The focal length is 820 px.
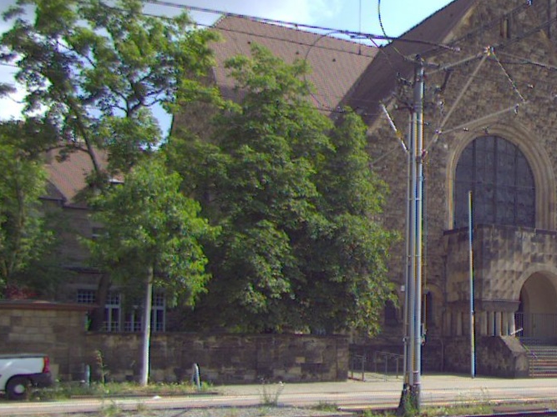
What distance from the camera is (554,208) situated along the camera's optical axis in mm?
43547

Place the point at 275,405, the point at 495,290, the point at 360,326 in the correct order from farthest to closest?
the point at 495,290
the point at 360,326
the point at 275,405

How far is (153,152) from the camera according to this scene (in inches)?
1134

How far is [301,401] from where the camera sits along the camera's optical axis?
16.8 metres

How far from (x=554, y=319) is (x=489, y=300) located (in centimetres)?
614

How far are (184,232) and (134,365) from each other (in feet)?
19.5

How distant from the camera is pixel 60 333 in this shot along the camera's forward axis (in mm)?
28077

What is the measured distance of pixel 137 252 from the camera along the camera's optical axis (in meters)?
26.3

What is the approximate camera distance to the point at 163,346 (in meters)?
29.0

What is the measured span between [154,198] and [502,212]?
23660 millimetres

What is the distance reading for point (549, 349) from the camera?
36894mm

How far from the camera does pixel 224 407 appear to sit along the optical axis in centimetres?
1578

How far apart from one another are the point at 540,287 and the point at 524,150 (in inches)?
289

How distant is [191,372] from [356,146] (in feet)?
35.5

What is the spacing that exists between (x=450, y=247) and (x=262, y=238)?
1344 centimetres

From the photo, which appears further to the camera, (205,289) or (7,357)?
(205,289)

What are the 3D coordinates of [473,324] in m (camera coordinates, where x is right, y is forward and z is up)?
(9.17, 37.94, -5.15)

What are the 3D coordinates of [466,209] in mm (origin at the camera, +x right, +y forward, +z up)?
(8071, 35121, 39)

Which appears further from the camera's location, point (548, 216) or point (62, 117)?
point (548, 216)

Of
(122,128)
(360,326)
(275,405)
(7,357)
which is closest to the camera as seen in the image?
(275,405)

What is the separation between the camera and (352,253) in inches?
1226

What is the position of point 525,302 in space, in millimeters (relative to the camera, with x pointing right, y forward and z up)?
(12817, 41486, -4592)

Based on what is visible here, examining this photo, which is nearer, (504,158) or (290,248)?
(290,248)
